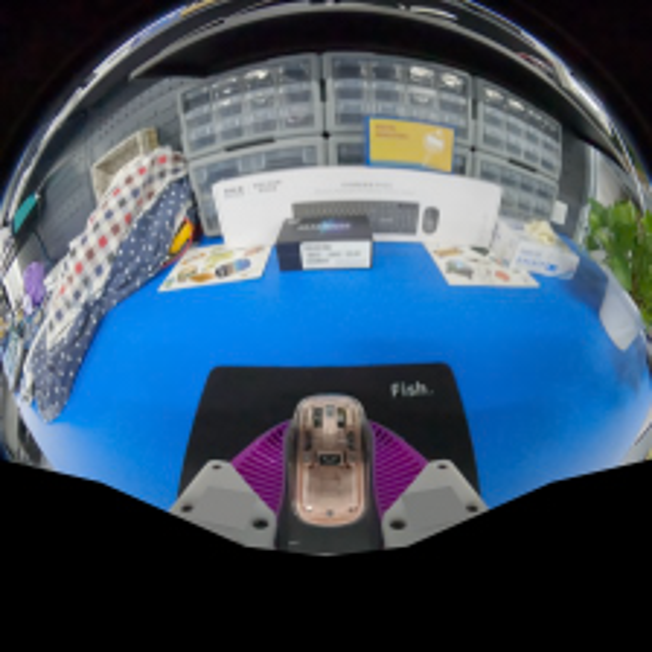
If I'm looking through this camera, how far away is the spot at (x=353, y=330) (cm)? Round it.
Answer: 30 centimetres
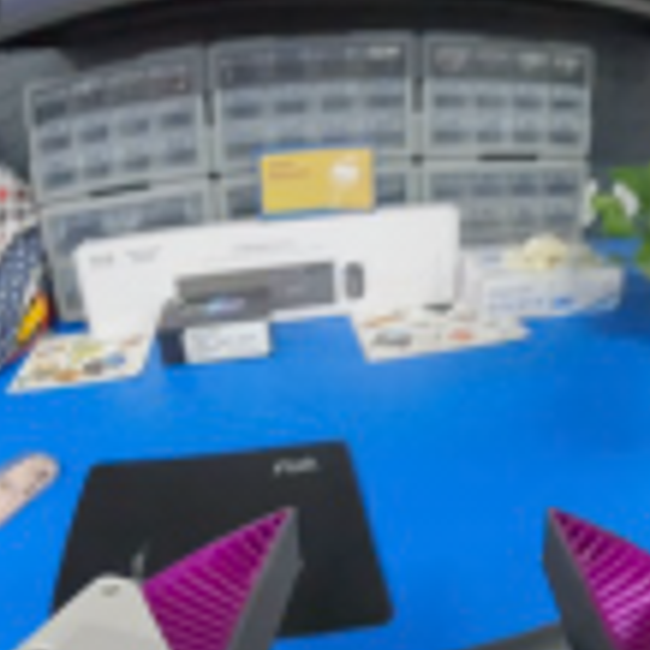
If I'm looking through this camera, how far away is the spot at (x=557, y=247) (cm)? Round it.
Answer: 68 centimetres
